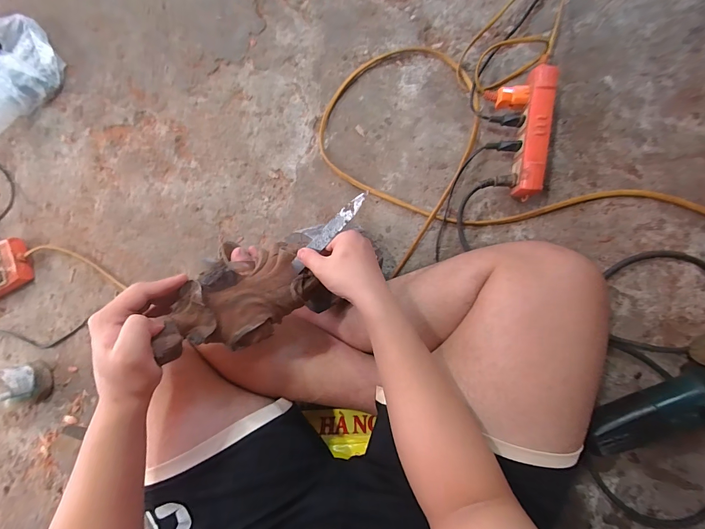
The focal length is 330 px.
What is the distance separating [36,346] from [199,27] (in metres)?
0.790

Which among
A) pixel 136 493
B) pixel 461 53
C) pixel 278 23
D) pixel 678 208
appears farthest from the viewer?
pixel 278 23

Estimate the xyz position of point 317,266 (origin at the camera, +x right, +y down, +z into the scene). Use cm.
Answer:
(-4.1, 0.2, 38.4)

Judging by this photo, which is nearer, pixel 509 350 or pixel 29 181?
pixel 509 350

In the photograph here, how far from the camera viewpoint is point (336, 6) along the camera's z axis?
61.5cm

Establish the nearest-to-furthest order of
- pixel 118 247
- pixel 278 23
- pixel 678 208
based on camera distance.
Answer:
pixel 678 208, pixel 278 23, pixel 118 247

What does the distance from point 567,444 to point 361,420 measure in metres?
0.310

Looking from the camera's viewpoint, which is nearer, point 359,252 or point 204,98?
point 359,252

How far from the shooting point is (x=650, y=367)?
499 mm

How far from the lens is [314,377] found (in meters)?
0.478

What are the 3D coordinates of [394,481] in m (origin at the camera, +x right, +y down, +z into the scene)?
(0.049, 0.252, 0.386)

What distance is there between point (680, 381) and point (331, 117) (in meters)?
0.681

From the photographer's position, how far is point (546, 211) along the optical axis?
533mm

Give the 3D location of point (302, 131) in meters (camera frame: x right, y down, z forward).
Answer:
(-0.097, -0.256, 0.641)

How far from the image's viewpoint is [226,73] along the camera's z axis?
26.39 inches

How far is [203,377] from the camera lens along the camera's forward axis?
0.426 m

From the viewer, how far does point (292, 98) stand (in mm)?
645

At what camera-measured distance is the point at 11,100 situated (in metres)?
0.717

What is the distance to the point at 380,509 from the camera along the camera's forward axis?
1.179ft

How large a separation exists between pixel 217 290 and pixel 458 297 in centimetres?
29.0

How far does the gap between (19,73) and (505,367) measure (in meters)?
1.085

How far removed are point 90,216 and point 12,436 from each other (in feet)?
1.769
